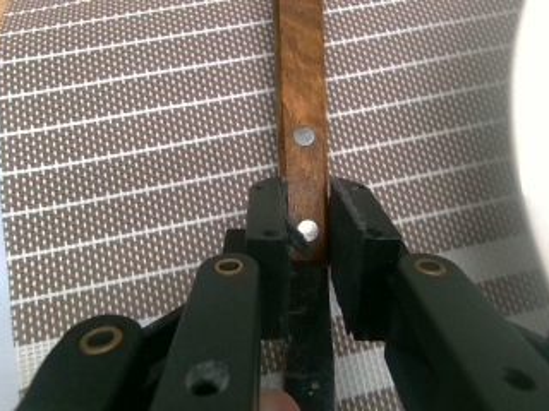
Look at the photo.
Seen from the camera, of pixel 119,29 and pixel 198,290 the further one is pixel 119,29.
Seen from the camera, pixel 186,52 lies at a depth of 0.127 metres.
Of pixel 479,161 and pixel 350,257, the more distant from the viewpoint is pixel 479,161.
